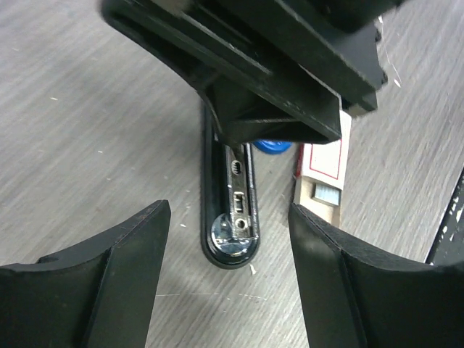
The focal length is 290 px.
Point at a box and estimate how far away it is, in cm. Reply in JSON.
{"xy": [321, 167], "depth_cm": 21.8}
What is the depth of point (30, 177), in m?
0.19
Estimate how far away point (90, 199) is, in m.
0.19
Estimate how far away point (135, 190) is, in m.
0.20
